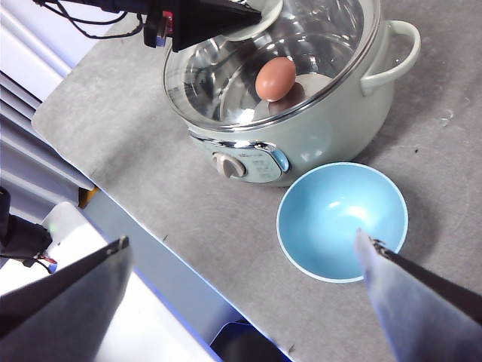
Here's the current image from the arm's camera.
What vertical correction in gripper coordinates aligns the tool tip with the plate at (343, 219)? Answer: 0.101 m down
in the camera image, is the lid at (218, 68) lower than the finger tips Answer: no
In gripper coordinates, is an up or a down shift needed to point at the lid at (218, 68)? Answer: up
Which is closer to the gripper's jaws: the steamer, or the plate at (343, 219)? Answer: the steamer
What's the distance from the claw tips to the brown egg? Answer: 0.297 m
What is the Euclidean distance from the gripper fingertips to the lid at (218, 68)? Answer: 0.345 m
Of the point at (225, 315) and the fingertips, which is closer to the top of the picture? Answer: the fingertips
